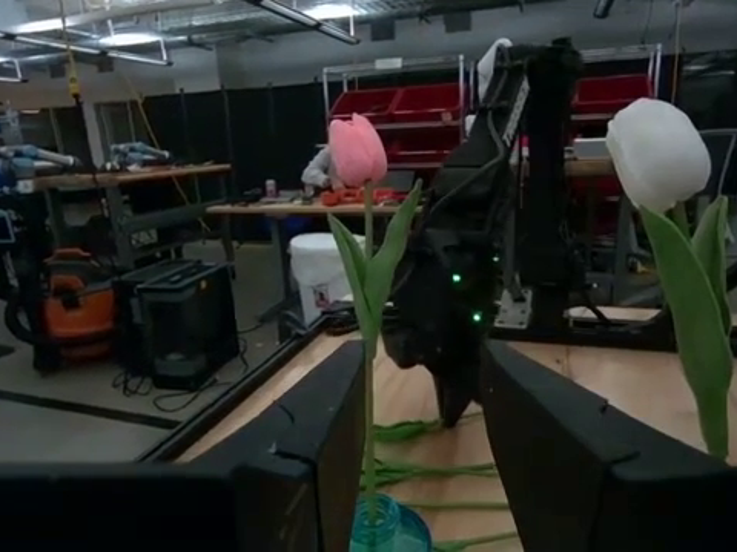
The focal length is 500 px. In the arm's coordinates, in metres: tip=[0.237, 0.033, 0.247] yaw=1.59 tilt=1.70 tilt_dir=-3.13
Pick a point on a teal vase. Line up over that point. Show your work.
Teal vase: at (401, 529)
Spot straight below the gripper: below the image
Gap right in the image ≈ -0.003 m
Gap up in the image ≈ 0.159 m
Image right, in the arm's axes = (cos(yaw), sin(yaw)) = (cos(1.59), sin(1.59)) = (-0.019, 1.000)
Image up, in the arm's axes = (-sin(yaw), cos(yaw)) = (-1.000, -0.019)
Move = gap right * image right + gap up * image up = -0.003 * (-0.019, 1.000) + 0.159 * (-1.000, -0.019) = (-0.159, -0.006) m
New position = tip + move = (0.237, 0.033) + (-0.159, -0.006) = (0.078, 0.027) m
Distance to move = sqrt((-0.159)^2 + (-0.006)^2) = 0.159 m
Lined up to begin with (within 0.02 m)? 0.159 >= 0.02, so no
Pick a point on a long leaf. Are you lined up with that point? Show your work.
Long leaf: at (684, 289)
Spot straight below the gripper: below the image
Gap right in the image ≈ 0.106 m
Gap up in the image ≈ 0.083 m
Image right, in the arm's axes = (cos(yaw), sin(yaw)) = (cos(1.59), sin(1.59)) = (-0.019, 1.000)
Image up, in the arm's axes = (-sin(yaw), cos(yaw)) = (-1.000, -0.019)
Move = gap right * image right + gap up * image up = 0.106 * (-0.019, 1.000) + 0.083 * (-1.000, -0.019) = (-0.085, 0.104) m
New position = tip + move = (0.237, 0.033) + (-0.085, 0.104) = (0.152, 0.137) m
Distance to move = sqrt((-0.085)^2 + 0.104^2) = 0.134 m
Lined up (within 0.02 m)? 0.134 >= 0.02, so no
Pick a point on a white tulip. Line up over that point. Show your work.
White tulip: at (656, 147)
Spot straight below the gripper: below the image
Gap right in the image ≈ 0.095 m
Gap up in the image ≈ 0.093 m
Image right, in the arm's axes = (cos(yaw), sin(yaw)) = (cos(1.59), sin(1.59)) = (-0.019, 1.000)
Image up, in the arm's axes = (-sin(yaw), cos(yaw)) = (-1.000, -0.019)
Move = gap right * image right + gap up * image up = 0.095 * (-0.019, 1.000) + 0.093 * (-1.000, -0.019) = (-0.095, 0.093) m
New position = tip + move = (0.237, 0.033) + (-0.095, 0.093) = (0.142, 0.126) m
Distance to move = sqrt((-0.095)^2 + 0.093^2) = 0.133 m
Lined up to begin with (within 0.02 m)? 0.133 >= 0.02, so no
